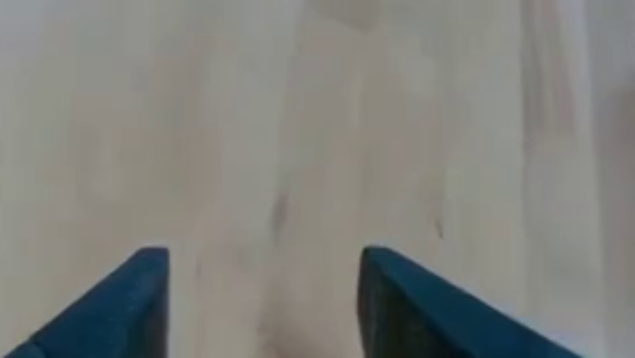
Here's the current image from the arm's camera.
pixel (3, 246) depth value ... 33.7 cm.
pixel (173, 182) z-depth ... 37.8 cm.
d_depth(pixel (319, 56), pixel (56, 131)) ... 6.9 cm.
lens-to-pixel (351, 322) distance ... 38.4 cm.
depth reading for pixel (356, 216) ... 40.6 cm.
